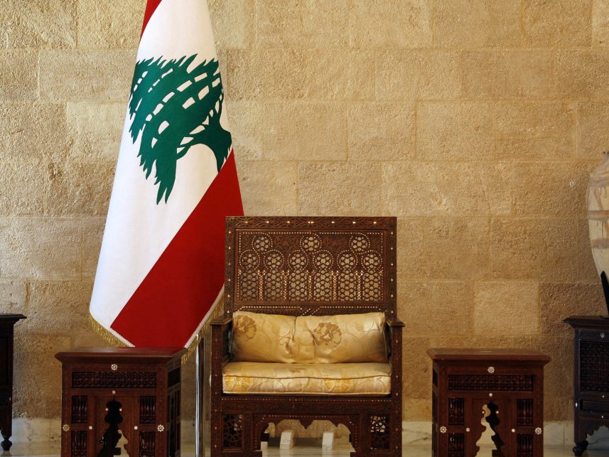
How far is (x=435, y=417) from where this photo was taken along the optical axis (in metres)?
3.31

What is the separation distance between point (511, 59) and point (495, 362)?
6.65ft

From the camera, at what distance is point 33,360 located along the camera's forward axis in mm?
4606

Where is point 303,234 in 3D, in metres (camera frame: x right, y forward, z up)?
(-0.01, 3.83, -0.03)

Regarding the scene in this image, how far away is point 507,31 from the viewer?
14.9ft

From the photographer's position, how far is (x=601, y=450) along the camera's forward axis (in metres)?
4.35

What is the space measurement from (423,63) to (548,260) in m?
1.27

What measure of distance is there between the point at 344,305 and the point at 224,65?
63.1 inches

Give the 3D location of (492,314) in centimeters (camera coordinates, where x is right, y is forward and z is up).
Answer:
(101, 454, -46)

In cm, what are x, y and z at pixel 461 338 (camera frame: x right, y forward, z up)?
(85, 455, -59)

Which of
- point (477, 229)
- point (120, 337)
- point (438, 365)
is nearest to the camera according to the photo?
point (438, 365)

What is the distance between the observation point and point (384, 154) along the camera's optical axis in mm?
4575

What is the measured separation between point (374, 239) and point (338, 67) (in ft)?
4.02

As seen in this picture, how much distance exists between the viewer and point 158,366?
322 centimetres

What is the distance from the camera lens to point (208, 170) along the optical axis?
3.87 metres

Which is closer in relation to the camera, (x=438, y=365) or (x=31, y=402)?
(x=438, y=365)

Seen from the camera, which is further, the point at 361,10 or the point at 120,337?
the point at 361,10

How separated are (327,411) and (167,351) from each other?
0.67m

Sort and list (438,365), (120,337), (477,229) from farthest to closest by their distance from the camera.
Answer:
(477,229) → (120,337) → (438,365)

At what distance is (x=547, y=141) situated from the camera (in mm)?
4549

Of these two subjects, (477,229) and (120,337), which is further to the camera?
(477,229)

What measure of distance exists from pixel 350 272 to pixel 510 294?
117cm

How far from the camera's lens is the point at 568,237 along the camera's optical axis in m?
4.55
